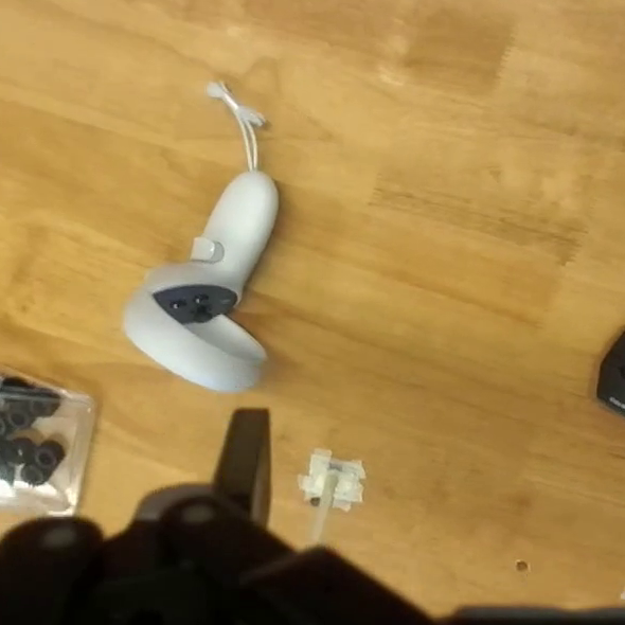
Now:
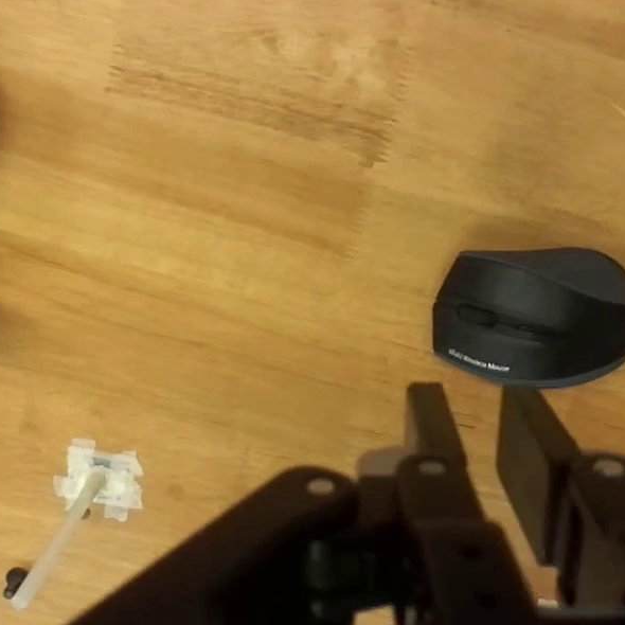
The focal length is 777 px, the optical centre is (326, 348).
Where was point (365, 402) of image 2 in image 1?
[542, 435]
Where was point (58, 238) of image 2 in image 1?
[321, 306]
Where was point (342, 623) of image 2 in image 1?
on the gripper
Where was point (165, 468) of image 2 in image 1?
[383, 474]
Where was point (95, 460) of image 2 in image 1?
[331, 465]
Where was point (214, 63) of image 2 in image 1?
[451, 187]
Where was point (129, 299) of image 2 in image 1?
[369, 351]
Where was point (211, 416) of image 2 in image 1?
[422, 439]
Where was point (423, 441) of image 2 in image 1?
on the gripper
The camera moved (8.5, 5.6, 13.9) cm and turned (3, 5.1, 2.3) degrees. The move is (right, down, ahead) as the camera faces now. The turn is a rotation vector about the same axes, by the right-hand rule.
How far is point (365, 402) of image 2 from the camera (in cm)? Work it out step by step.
Same point in image 1: (542, 435)
Lens distortion: small
Corrected for the turn = (542, 435) rotated by (-3, -5.1, -2.3) degrees = (474, 467)
Shift in x = 474 - 365 = 109 px
Pixels from centre = 474 - 326 = 148 px
Depth = (focal length * move right - pixels from centre * move ahead) / shift = (777 * 8.5 - 148 * 13.9) / 109 = (6604.5 - 2057.2) / 109 = 4547.3 / 109 = 41.7 cm
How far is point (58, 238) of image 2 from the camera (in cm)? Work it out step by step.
Same point in image 1: (321, 306)
Lens distortion: small
Corrected for the turn = (321, 306) rotated by (-3, -5.1, -2.3) degrees = (251, 348)
Shift in x = 251 - 58 = 193 px
Pixels from centre = 251 - 326 = -75 px
Depth = (focal length * move right - pixels from centre * move ahead) / shift = (777 * 8.5 - (-75) * 13.9) / 193 = (6604.5 - (-1042.5)) / 193 = 7647 / 193 = 39.6 cm
